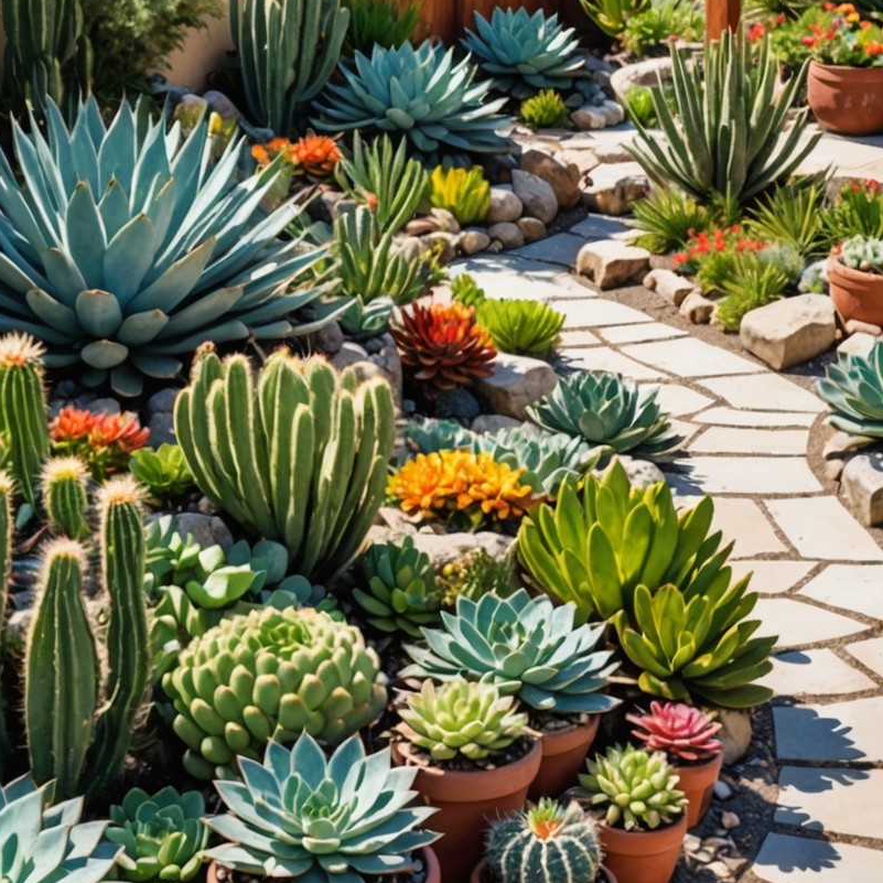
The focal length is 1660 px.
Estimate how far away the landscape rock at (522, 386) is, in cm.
718.8
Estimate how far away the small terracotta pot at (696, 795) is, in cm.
424.2
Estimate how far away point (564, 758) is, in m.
4.238
